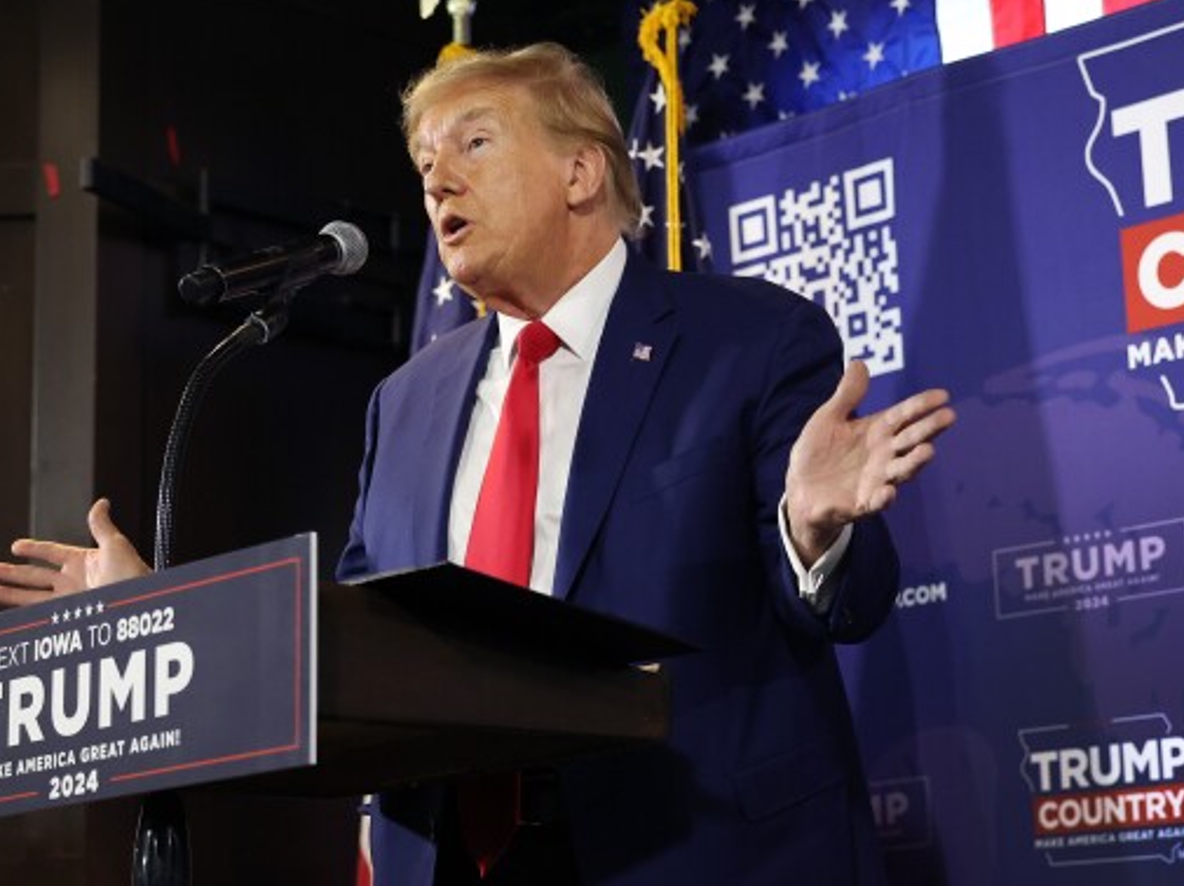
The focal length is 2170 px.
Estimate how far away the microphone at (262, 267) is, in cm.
216.8
